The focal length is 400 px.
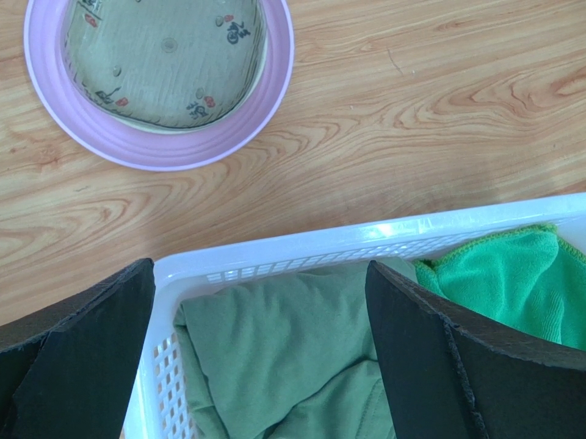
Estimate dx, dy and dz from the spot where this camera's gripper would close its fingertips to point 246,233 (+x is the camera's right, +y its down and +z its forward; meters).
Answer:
(-0.026, -0.009, 0.175)

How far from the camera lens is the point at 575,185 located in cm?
38.0

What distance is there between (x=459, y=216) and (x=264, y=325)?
0.136m

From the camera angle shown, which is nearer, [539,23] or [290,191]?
[290,191]

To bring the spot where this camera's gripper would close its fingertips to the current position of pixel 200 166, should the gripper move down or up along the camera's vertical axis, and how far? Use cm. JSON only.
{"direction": "up", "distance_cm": 6.0}

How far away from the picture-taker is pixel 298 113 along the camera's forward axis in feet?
1.105

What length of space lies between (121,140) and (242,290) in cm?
14.6

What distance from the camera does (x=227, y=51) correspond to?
31.7 centimetres

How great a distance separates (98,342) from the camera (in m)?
0.093

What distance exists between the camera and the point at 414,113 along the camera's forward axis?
1.166ft

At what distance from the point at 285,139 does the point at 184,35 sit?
0.117m

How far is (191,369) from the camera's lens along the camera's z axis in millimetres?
249

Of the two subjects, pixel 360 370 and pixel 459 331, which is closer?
pixel 459 331

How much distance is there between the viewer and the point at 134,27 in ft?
0.997

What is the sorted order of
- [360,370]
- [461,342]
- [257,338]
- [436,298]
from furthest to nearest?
[360,370]
[257,338]
[436,298]
[461,342]

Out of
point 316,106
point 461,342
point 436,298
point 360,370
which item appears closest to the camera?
point 461,342

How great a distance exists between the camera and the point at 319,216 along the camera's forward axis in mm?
335

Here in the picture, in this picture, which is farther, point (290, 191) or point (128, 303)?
point (290, 191)

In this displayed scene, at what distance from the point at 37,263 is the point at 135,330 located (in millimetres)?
226

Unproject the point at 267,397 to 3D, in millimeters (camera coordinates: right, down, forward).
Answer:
(-17, 115, 253)

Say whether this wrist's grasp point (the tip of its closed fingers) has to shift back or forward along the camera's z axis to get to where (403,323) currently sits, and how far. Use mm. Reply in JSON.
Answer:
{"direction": "back", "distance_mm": 37}

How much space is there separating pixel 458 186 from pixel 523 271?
0.090m

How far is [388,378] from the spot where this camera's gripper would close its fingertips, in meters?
0.057

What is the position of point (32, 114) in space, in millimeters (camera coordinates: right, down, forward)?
(-207, -83, 297)

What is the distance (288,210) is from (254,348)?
0.404 feet

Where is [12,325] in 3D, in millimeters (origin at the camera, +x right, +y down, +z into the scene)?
(-62, 24, 82)

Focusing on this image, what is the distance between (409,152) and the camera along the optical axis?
35.3cm
